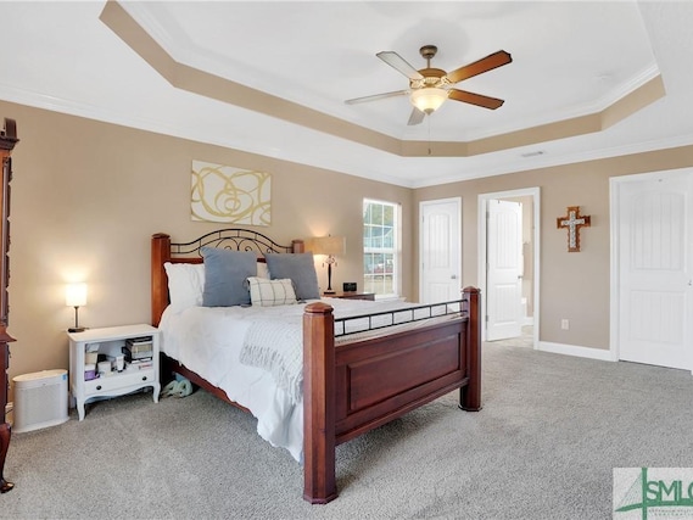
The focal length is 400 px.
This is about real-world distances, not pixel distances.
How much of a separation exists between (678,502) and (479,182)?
4.35 m

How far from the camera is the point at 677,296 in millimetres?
4113

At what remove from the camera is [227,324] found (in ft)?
8.80

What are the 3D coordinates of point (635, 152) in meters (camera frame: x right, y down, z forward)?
(3.12, -1.16, 4.30)

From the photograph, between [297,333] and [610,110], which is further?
[610,110]

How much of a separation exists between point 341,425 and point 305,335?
523 millimetres

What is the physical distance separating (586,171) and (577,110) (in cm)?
94

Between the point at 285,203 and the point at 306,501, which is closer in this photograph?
the point at 306,501

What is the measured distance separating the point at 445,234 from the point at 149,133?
4115mm

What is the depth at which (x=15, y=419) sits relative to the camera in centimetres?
258

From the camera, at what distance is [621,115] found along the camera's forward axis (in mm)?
3604

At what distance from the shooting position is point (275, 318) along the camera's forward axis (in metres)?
2.55

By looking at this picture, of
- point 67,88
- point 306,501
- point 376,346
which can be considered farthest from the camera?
point 67,88

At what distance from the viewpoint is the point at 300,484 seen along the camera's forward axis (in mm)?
2003

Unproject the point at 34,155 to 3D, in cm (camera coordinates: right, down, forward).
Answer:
(-234, -78, 300)

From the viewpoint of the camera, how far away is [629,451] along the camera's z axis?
232 centimetres

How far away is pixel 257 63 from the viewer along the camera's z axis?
314 centimetres

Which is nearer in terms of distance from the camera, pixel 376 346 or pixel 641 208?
pixel 376 346

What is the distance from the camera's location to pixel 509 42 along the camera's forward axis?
9.21 feet

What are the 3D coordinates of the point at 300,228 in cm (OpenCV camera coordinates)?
(-55, -38, 479)

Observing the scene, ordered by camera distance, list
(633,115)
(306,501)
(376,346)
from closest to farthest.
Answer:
(306,501) → (376,346) → (633,115)

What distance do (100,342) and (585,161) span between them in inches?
207

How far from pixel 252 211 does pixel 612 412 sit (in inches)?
144
